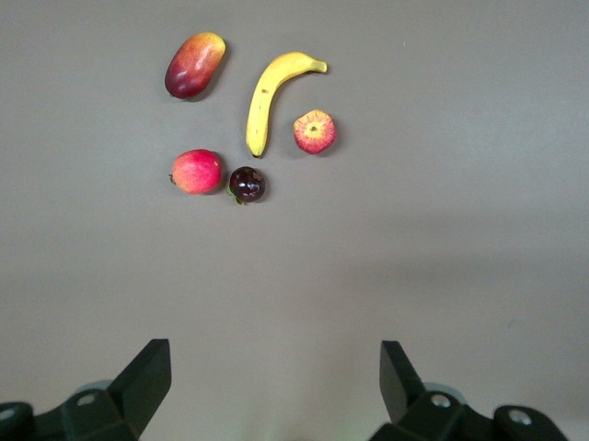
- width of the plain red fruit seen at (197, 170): 78 mm
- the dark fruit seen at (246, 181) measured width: 58 mm
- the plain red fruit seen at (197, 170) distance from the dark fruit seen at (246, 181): 80 mm
